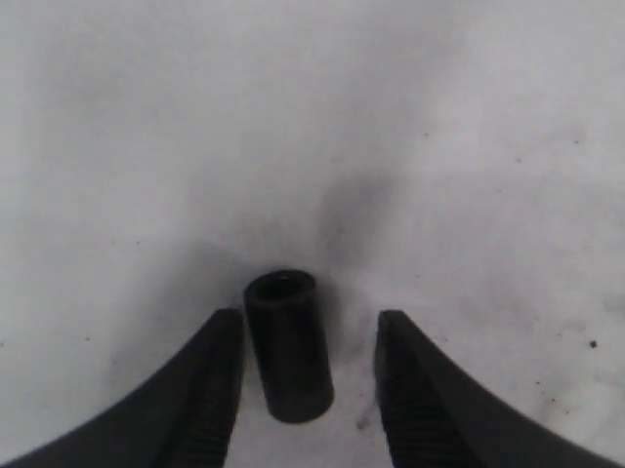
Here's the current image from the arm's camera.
In this photo, does the white bench near x=137, y=136 lie less than 0.09 m from the point the shot was taken from? True or false?
False

what depth is the black sleeve near x=288, y=347 at
Reply in plain English.
Somewhere near 0.111 m.

How much distance separates the camera from the spot at x=490, y=130? Reply in plain English.
0.120 m or so.

I'm trying to tell which is farther from the camera, the spot at x=325, y=236 or the spot at x=542, y=362. Reply in plain English.
The spot at x=542, y=362 is more distant.

If you measured from the camera, how much farther would the spot at x=470, y=219 be than the spot at x=446, y=383? Reply in plain English.
Depth difference is 0.045 m.

Would the spot at x=240, y=176 be more than 0.061 m from the camera in this shot? True or false?
True

